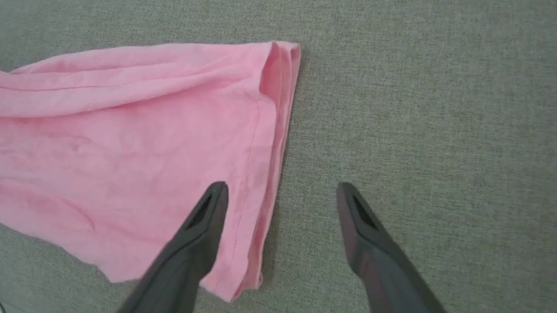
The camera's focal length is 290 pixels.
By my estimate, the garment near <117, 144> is 204 millimetres from the camera.
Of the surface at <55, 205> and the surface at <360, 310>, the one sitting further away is the surface at <55, 205>.
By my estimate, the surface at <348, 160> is 177 millimetres from the camera.
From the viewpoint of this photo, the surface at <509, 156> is 159 millimetres away.
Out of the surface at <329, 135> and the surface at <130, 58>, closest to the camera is the surface at <329, 135>.
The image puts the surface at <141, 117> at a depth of 205 millimetres.
